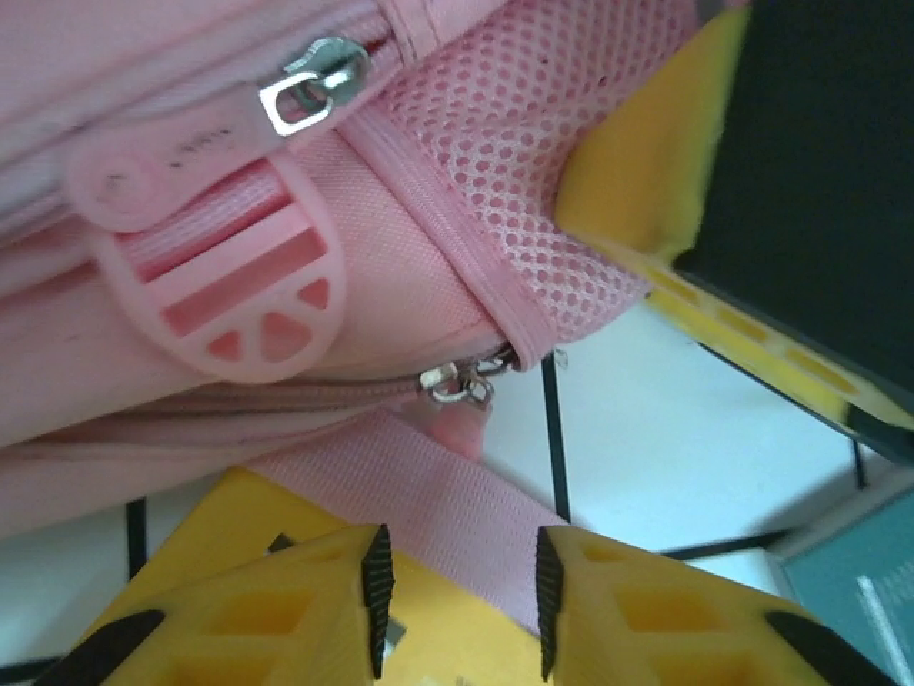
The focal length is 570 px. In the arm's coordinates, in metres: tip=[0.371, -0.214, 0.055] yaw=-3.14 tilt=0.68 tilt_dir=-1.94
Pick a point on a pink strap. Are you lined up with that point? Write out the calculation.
Pink strap: at (429, 506)
Going straight down, the gripper lands at: (414, 520)
Error right in the image: about 0.003 m
Error up in the image: about 0.003 m
Image right, in the arm's axes = (cos(yaw), sin(yaw)) = (cos(-3.14), sin(-3.14)) = (-1.000, -0.002)
Image up, in the arm's axes = (-sin(yaw), cos(yaw)) = (0.002, -1.000)
Move = error right * image right + error up * image up = 0.003 * (-1.000, -0.002) + 0.003 * (0.002, -1.000) = (-0.003, -0.003) m
New position = tip + move = (0.371, -0.214) + (-0.003, -0.003) = (0.368, -0.217) m
Length of the move = sqrt((-0.003)^2 + (-0.003)^2) = 0.004 m
Lined up (within 0.02 m)? 0.004 < 0.02, so yes
